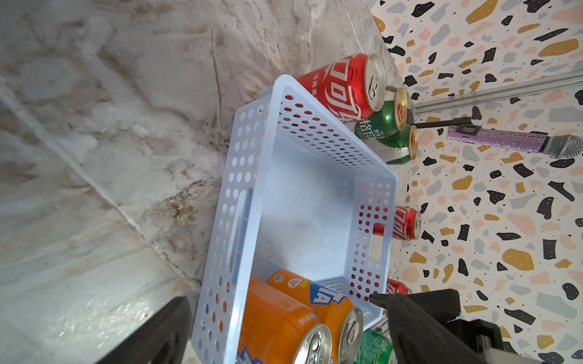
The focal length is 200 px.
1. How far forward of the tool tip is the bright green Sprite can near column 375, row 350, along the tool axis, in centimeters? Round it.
12
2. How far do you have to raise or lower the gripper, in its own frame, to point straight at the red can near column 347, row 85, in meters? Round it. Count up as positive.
0.08
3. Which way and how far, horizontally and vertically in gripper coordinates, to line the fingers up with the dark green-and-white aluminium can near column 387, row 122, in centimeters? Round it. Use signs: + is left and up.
[-13, 4]
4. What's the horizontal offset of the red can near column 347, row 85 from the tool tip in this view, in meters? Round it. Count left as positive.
-0.06
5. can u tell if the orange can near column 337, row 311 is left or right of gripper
right
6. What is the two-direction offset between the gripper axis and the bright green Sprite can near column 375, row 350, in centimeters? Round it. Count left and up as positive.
[-14, -28]
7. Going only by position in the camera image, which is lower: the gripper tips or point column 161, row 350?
Point column 161, row 350.
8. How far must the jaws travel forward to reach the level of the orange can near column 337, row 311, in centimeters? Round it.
7
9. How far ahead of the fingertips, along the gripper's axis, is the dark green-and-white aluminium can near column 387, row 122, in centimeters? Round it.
22
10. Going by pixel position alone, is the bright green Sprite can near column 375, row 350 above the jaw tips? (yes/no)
No.
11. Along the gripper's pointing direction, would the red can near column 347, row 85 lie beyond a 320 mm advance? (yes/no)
No.
